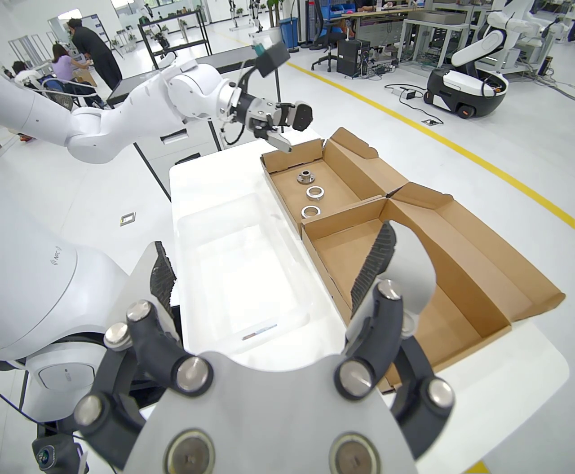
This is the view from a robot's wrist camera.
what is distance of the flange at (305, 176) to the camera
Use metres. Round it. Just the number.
0.7
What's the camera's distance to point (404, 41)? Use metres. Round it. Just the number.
3.2
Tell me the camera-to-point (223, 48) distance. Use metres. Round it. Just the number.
4.2
